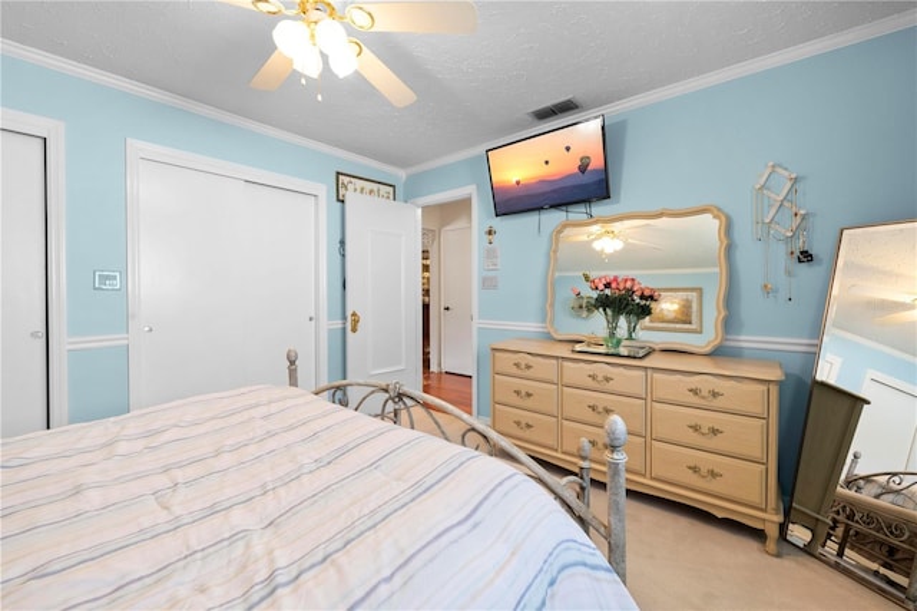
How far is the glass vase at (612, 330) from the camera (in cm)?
239.8
